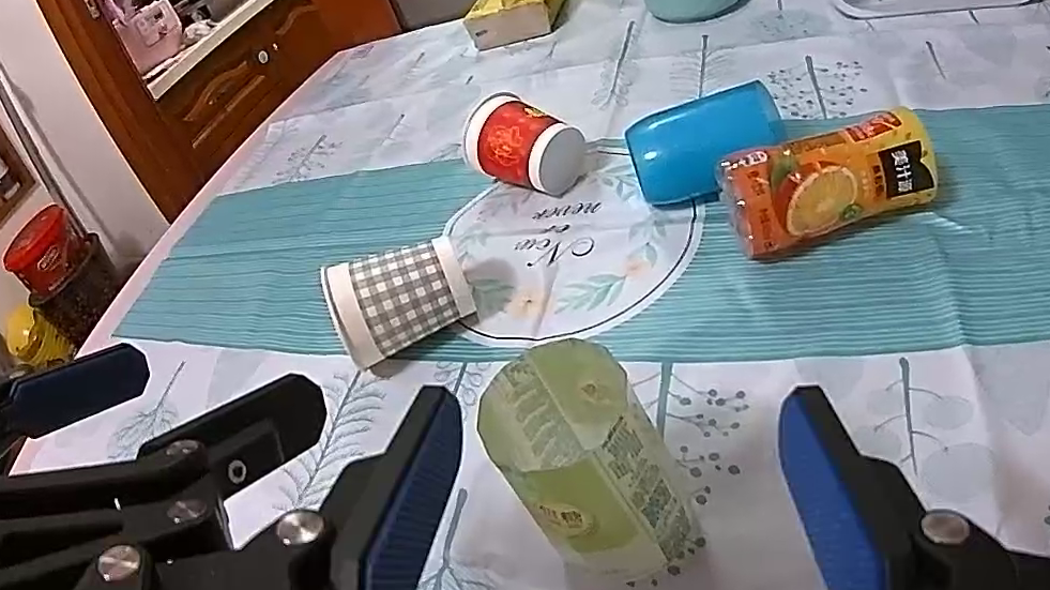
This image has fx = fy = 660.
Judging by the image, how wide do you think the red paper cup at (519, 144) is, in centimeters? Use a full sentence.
Edge to edge, the red paper cup at (519, 144) spans 6.0 cm.
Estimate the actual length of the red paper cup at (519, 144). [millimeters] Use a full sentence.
Measured end to end, the red paper cup at (519, 144) is approximately 97 mm.
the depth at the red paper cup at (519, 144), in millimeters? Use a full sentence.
The range from the camera to the red paper cup at (519, 144) is 475 mm.
